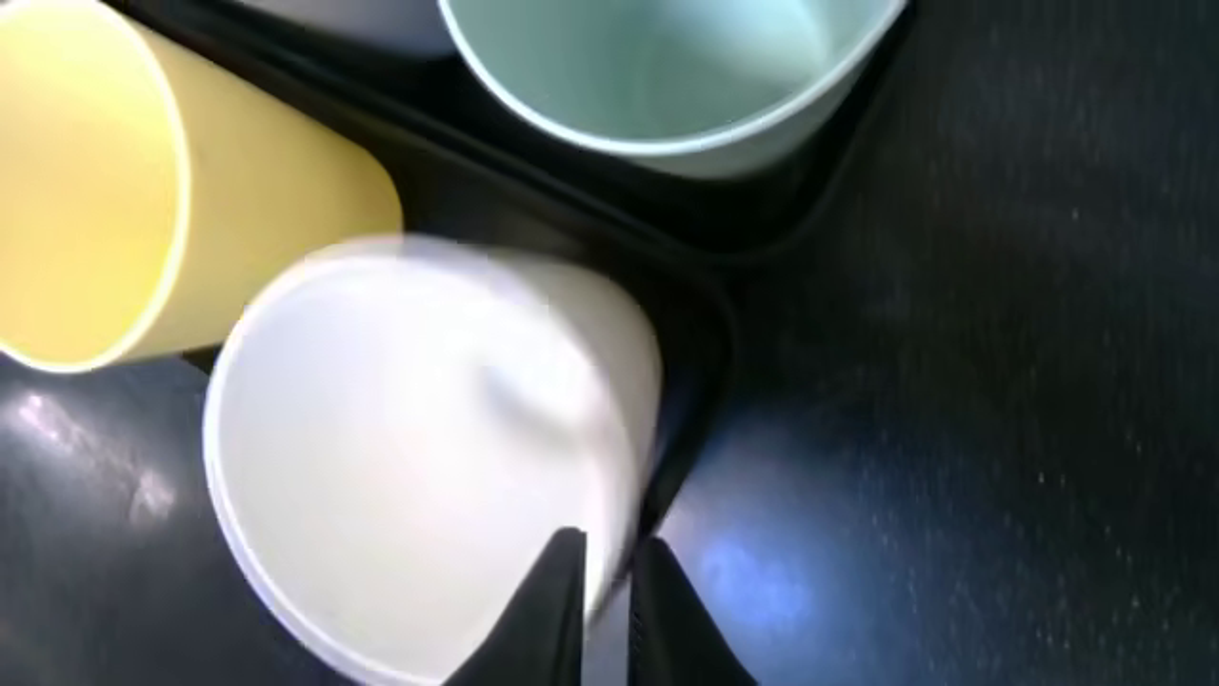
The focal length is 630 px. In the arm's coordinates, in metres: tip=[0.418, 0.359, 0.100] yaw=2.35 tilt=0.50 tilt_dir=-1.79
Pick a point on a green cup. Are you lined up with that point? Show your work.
Green cup: at (665, 69)
Going straight down, the gripper lands at: (684, 444)
Offset right in the picture: about -0.008 m
Offset up in the picture: about 0.098 m
Picture right, in the arm's axes = (cos(yaw), sin(yaw)) = (cos(2.35), sin(2.35)) = (-0.703, 0.711)
Picture up, in the arm's axes = (-sin(yaw), cos(yaw)) = (-0.711, -0.703)
Move = offset right * picture right + offset up * picture up = -0.008 * (-0.703, 0.711) + 0.098 * (-0.711, -0.703) = (-0.064, -0.075) m
Goal = tip + move = (0.418, 0.359) + (-0.064, -0.075) = (0.354, 0.284) m
Distance to move = sqrt((-0.064)^2 + (-0.075)^2) = 0.099 m
Lined up (within 0.02 m)? 0.099 >= 0.02, so no
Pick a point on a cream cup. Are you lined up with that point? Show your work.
Cream cup: at (412, 475)
Going straight down, the gripper lands at: (684, 444)
Offset right in the picture: about -0.044 m
Offset up in the picture: about 0.003 m
Picture right, in the arm's axes = (cos(yaw), sin(yaw)) = (cos(2.35), sin(2.35)) = (-0.703, 0.711)
Picture up, in the arm's axes = (-sin(yaw), cos(yaw)) = (-0.711, -0.703)
Move = offset right * picture right + offset up * picture up = -0.044 * (-0.703, 0.711) + 0.003 * (-0.711, -0.703) = (0.029, -0.033) m
Goal = tip + move = (0.418, 0.359) + (0.029, -0.033) = (0.447, 0.326) m
Distance to move = sqrt(0.029^2 + (-0.033)^2) = 0.044 m
Lined up (within 0.02 m)? 0.044 >= 0.02, so no
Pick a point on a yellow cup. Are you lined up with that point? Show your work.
Yellow cup: at (115, 210)
Going straight down, the gripper lands at: (684, 444)
Offset right in the picture: about -0.132 m
Offset up in the picture: about 0.057 m
Picture right, in the arm's axes = (cos(yaw), sin(yaw)) = (cos(2.35), sin(2.35)) = (-0.703, 0.711)
Picture up, in the arm's axes = (-sin(yaw), cos(yaw)) = (-0.711, -0.703)
Move = offset right * picture right + offset up * picture up = -0.132 * (-0.703, 0.711) + 0.057 * (-0.711, -0.703) = (0.052, -0.134) m
Goal = tip + move = (0.418, 0.359) + (0.052, -0.134) = (0.470, 0.225) m
Distance to move = sqrt(0.052^2 + (-0.134)^2) = 0.144 m
Lined up (within 0.02 m)? 0.144 >= 0.02, so no
